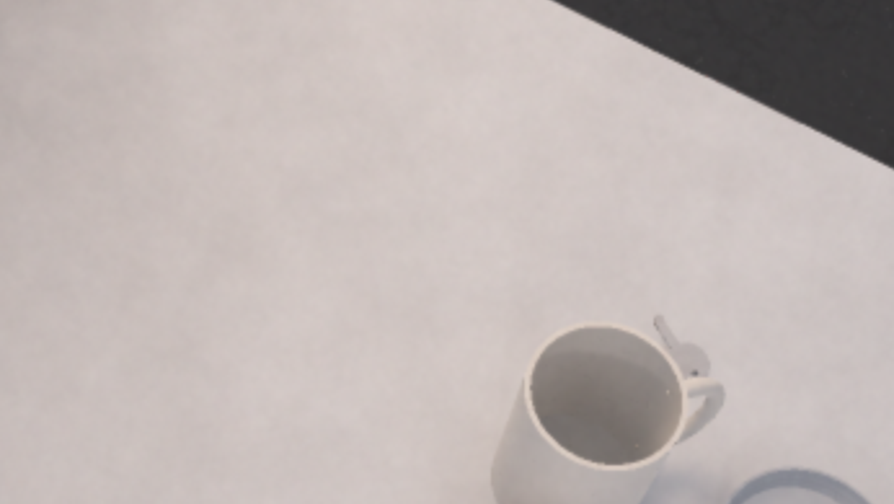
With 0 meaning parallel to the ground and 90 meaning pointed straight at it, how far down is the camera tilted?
58 deg.
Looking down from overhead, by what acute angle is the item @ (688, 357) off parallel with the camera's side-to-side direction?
71 deg.
